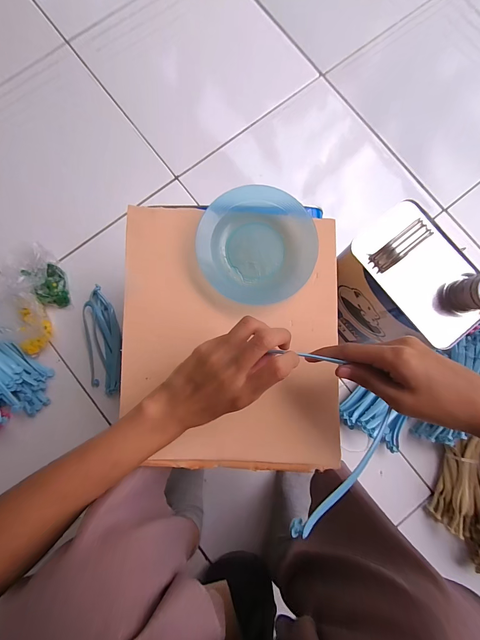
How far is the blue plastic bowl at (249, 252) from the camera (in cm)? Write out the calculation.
Edge pixels: (194, 245), (318, 245)
Physical span ≈ 13.9 cm
Span in pixels = 318 − 194 = 124 px
Focal length ≈ 290 px
Depth = focal length × physical span ÷ span in pixels = 290 × 13.9 ÷ 124 = 32.5 cm
